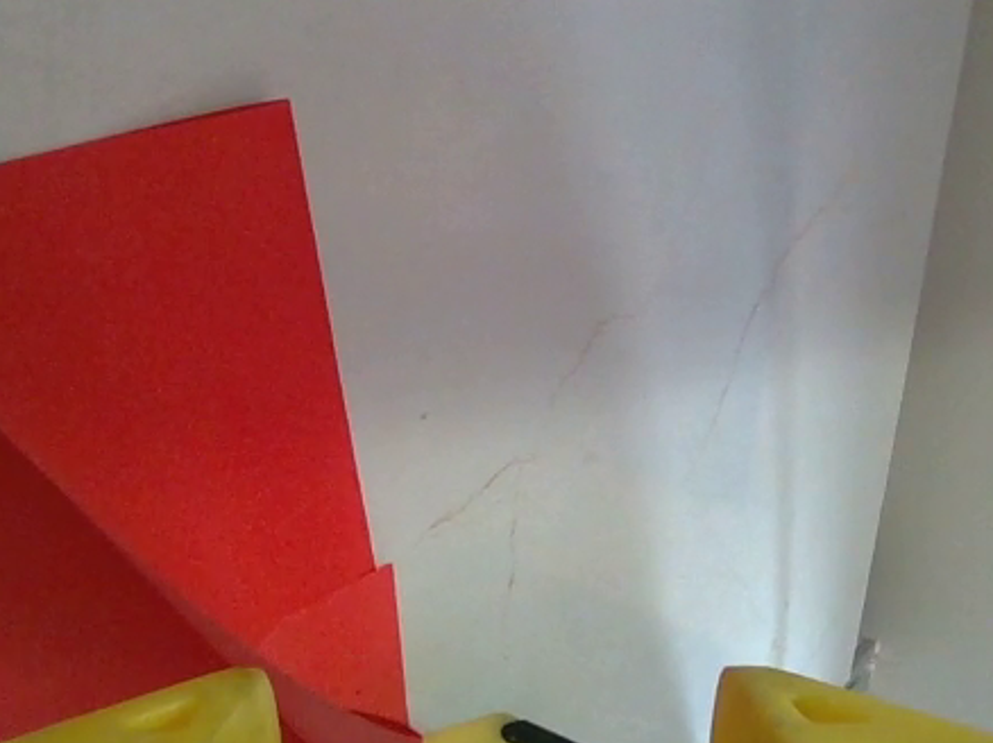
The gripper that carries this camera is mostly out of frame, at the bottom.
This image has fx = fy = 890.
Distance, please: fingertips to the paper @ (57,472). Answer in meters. 0.083 meters.
